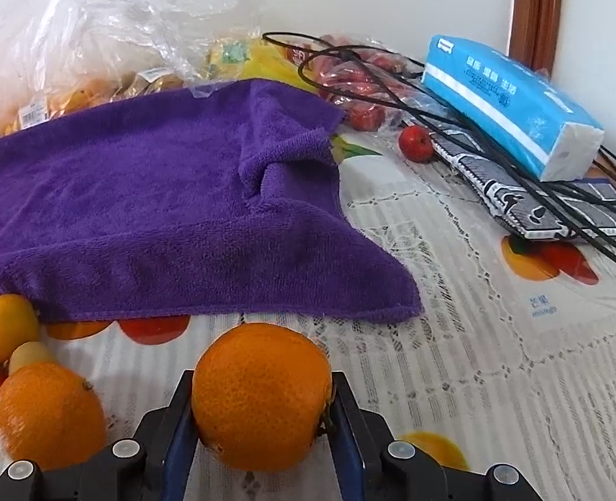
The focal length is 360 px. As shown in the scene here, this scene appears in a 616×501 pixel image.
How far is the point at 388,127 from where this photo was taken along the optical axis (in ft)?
0.910

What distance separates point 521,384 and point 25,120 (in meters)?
0.502

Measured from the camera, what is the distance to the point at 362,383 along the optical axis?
0.421 feet

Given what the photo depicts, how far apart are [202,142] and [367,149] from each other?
0.406ft

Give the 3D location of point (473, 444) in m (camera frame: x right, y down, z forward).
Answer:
(0.064, 0.068, 0.108)

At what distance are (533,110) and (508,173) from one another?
0.053m

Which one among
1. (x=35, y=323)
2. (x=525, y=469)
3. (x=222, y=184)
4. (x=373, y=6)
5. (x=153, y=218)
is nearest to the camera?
(x=525, y=469)

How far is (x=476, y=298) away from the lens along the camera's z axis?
0.158 meters

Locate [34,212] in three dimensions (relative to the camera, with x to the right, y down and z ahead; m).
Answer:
(-0.194, -0.033, 0.202)

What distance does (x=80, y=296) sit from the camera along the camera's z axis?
0.444ft

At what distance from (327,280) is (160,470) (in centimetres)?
10.0

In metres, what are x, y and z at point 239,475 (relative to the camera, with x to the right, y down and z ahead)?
(-0.021, 0.075, 0.101)

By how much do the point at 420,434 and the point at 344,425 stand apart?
48 millimetres

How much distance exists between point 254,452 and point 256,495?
0.030m

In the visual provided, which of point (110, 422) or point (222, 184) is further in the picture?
point (222, 184)

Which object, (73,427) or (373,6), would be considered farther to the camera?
(373,6)

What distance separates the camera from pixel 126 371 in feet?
0.418

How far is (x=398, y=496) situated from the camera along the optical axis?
0.201 ft

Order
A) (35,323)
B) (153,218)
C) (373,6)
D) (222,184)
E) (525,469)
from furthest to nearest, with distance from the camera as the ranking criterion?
1. (373,6)
2. (222,184)
3. (153,218)
4. (35,323)
5. (525,469)

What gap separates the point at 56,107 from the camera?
0.981 feet

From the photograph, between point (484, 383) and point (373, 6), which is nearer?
point (484, 383)

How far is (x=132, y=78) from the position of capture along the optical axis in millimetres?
320

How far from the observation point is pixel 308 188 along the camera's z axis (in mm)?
173
